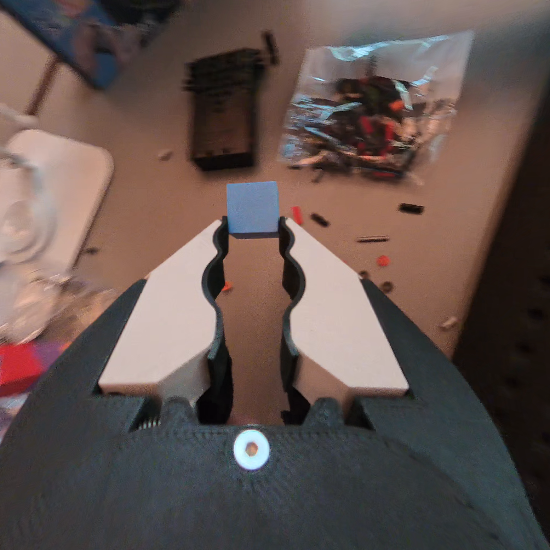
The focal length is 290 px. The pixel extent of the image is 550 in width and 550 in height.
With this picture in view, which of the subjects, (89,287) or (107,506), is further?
(89,287)

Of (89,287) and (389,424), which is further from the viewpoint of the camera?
(89,287)

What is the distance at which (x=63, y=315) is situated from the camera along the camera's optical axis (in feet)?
0.838

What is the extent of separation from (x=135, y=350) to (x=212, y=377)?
20 millimetres

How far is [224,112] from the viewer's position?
240mm

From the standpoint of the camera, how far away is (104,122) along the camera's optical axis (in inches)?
11.73

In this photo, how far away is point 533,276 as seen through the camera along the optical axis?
0.623 ft

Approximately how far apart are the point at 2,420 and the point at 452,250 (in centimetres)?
39.7

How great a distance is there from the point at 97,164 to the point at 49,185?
0.224 ft

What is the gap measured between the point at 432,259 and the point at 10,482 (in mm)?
240

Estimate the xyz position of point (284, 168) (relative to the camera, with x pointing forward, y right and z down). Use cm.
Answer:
(25.0, 0.8, -9.7)

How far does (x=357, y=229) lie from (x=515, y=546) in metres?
0.202

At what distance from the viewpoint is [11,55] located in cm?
34.3

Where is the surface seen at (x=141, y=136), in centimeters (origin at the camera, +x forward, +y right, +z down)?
(28.5, -14.4, -15.1)

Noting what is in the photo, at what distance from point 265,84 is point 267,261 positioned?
0.173m

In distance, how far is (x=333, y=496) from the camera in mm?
48

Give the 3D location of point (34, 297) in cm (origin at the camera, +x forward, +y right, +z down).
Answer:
(26.4, -23.6, 2.1)

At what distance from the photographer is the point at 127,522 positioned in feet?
0.141

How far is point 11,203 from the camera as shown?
0.298 meters

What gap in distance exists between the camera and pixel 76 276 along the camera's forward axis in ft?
0.883
